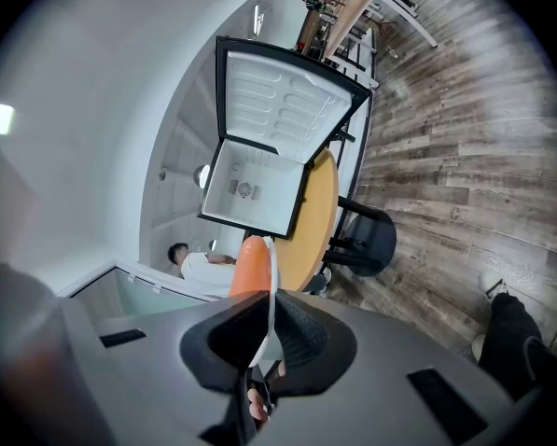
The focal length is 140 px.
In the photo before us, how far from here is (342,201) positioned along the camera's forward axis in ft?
3.05

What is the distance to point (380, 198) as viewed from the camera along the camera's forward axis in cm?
101.5

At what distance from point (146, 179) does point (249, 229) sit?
4.488 ft

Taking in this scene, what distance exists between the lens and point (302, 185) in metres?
0.69

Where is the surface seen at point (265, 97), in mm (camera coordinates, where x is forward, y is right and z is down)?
(365, -40, -409)

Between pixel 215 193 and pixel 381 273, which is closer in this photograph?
pixel 215 193

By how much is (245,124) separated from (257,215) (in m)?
0.50

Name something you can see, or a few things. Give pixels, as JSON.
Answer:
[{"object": "carrot", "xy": [252, 268]}]

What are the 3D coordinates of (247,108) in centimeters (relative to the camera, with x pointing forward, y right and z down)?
(41.2, -10.8, -40.9)

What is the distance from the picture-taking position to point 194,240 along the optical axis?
3274 mm

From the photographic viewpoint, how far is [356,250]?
44.80 inches

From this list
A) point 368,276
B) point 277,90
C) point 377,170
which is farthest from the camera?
point 377,170

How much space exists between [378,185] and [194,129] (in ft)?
11.73

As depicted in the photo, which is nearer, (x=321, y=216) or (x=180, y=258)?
(x=321, y=216)

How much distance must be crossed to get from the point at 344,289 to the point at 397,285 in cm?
50.1

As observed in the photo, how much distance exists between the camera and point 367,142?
125.6 cm

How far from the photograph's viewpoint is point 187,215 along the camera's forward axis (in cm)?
307.0

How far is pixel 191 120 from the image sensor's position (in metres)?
2.40
